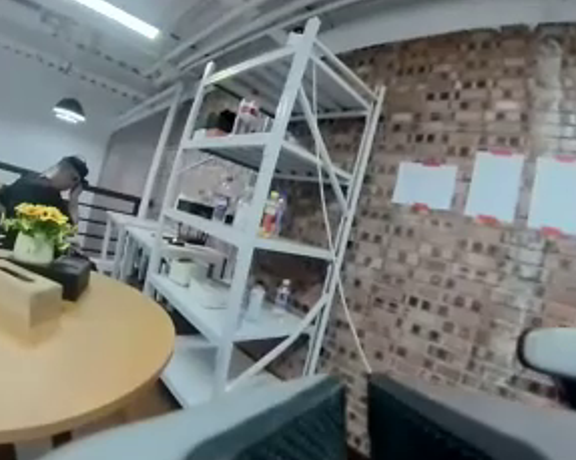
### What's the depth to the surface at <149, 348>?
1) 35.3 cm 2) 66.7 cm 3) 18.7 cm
2) 66.7 cm

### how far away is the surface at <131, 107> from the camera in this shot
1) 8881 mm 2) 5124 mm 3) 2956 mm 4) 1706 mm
2) 5124 mm

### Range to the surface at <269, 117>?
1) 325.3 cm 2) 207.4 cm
2) 207.4 cm

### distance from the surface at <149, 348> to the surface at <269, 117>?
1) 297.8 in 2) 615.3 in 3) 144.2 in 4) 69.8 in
4) 69.8 in

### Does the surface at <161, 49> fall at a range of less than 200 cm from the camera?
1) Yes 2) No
2) No

